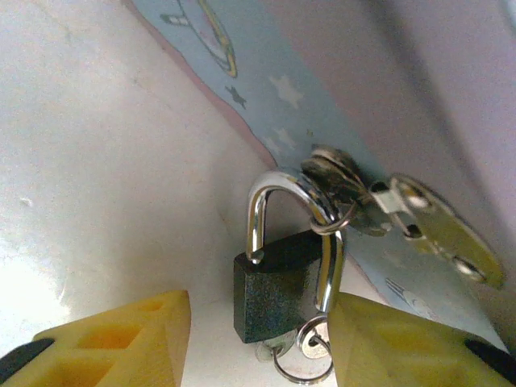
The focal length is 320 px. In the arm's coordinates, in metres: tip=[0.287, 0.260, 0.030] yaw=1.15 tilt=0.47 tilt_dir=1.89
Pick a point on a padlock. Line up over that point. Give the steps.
Padlock: at (275, 289)
Spot straight below the gripper: (260, 307)
Offset right in the image ≈ 0.002 m
Offset up in the image ≈ 0.008 m
Image right, in the arm's axes = (cos(yaw), sin(yaw)) = (cos(1.15), sin(1.15)) = (0.408, 0.913)
Image up, in the arm's axes = (-sin(yaw), cos(yaw)) = (-0.913, 0.408)
Move = offset right × image right + offset up × image up = 0.002 × (0.408, 0.913) + 0.008 × (-0.913, 0.408) = (-0.006, 0.005) m
New position = tip + move = (0.287, 0.260) + (-0.006, 0.005) = (0.281, 0.265) m
Length of the move = √((-0.006)² + 0.005²) = 0.008 m
Lined up before moving (within 0.02 m)? 0.008 < 0.02, so yes
